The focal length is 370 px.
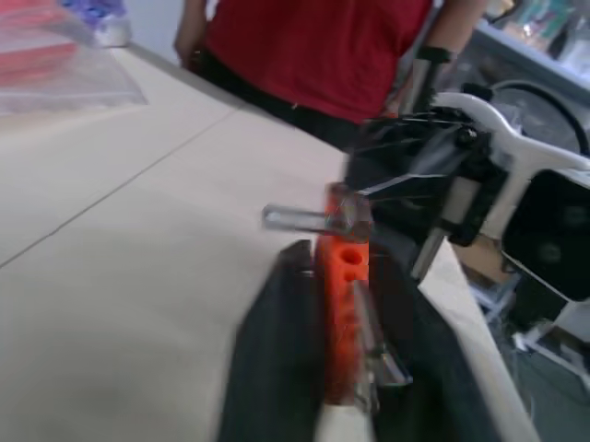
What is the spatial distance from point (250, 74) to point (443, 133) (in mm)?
556

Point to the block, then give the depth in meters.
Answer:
(341, 312), 0.067 meters

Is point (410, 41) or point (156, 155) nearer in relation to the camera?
point (156, 155)

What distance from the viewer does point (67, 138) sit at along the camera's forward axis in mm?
311

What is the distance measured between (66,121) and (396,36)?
1.699 ft

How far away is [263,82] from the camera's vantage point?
2.069 ft

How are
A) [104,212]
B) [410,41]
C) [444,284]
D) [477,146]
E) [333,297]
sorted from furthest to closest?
[410,41] > [444,284] > [104,212] > [477,146] > [333,297]

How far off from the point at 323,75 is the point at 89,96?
41.0 cm

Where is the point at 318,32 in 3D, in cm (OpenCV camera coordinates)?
(4.1, -31.8, 59.1)

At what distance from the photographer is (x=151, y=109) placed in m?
0.433

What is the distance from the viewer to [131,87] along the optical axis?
412 mm

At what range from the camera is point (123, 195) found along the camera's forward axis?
284mm

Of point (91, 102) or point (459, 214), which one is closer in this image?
point (459, 214)

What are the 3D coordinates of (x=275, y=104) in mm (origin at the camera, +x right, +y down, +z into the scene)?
(-35, -228, 680)

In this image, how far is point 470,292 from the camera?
441mm

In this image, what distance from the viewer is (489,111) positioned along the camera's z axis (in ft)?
0.493

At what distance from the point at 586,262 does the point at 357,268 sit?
109 millimetres

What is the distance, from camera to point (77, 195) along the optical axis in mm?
262
